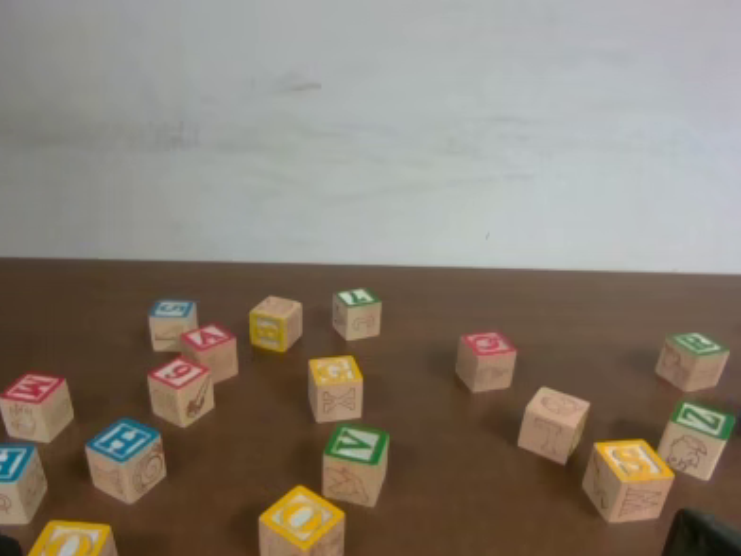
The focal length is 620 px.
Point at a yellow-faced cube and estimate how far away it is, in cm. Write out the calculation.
Pixel: (630, 475)
Endpoints: (628, 441), (628, 521)
Size in pixels = 521 − 441 = 80 px
True size ≈ 4.3 cm
Distance from the camera = focal length × true size ÷ size in pixels = 620 × 4.3 ÷ 80 = 33.3 cm
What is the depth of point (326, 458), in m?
0.335
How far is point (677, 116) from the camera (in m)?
0.553
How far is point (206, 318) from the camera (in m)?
0.533
